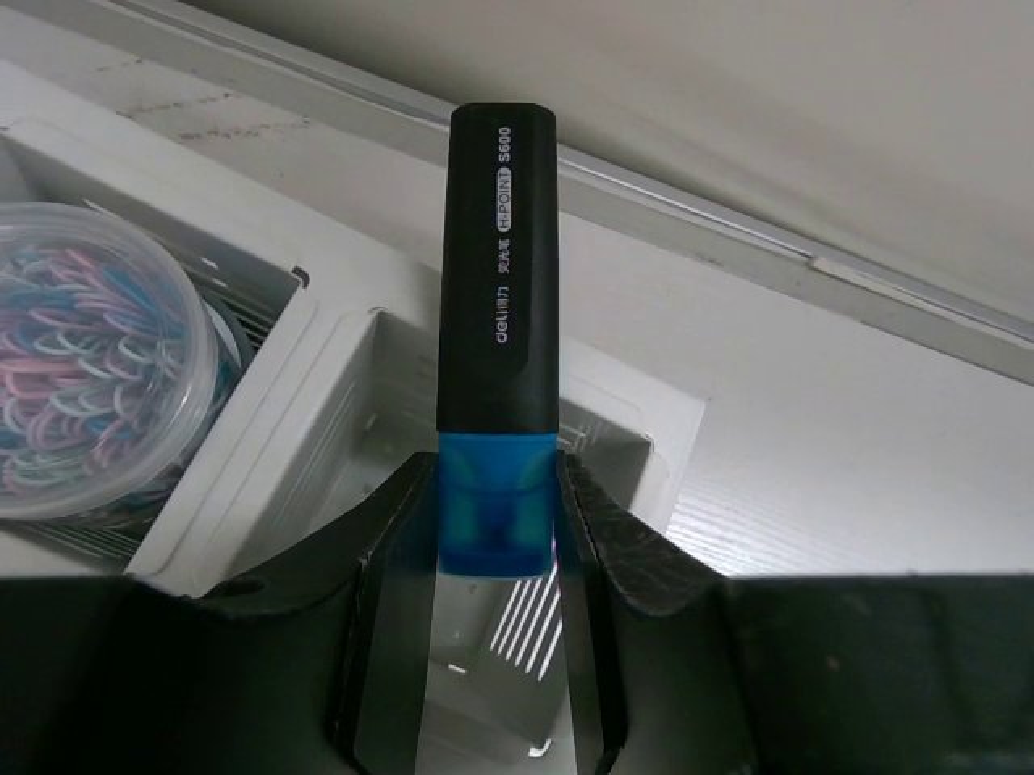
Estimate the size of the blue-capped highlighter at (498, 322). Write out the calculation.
Physical size ~ 10.4 cm
Opposite edges: (498, 105), (498, 577)
Size in the image = 577 - 105 = 472 px
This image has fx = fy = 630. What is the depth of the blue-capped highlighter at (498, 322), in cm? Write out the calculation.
Depth = focal length * physical size / size in the image = 630 * 10.4 / 472 = 13.9 cm
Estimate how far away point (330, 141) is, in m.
0.300
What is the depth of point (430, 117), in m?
0.328
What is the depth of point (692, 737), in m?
0.038
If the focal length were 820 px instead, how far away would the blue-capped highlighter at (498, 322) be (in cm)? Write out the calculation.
Depth = focal length * physical size / size in the image = 820 * 10.4 / 472 = 18.1 cm
